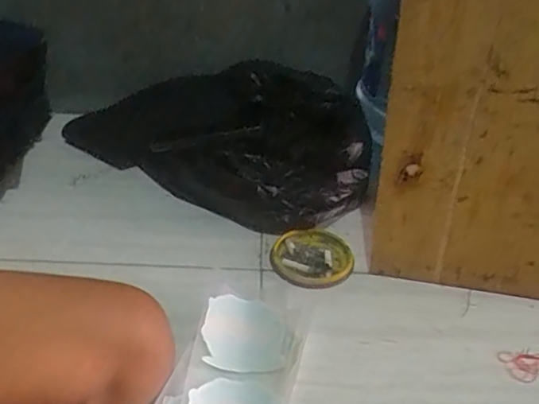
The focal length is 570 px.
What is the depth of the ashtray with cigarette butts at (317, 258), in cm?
70.1
